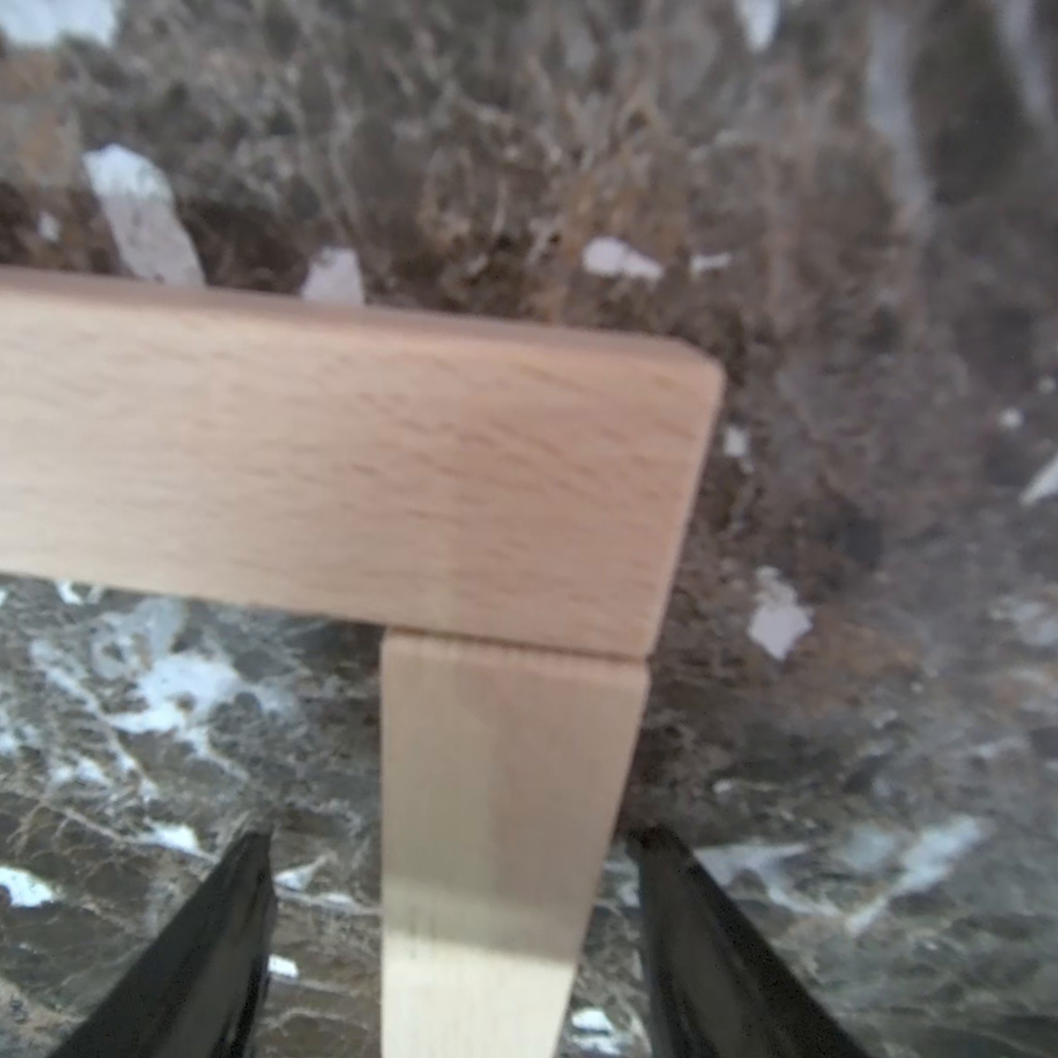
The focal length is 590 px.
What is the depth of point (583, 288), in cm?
6.2
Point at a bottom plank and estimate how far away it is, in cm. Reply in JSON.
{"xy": [510, 725], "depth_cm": 6.9}
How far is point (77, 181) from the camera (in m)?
0.063
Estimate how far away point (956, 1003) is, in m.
0.104
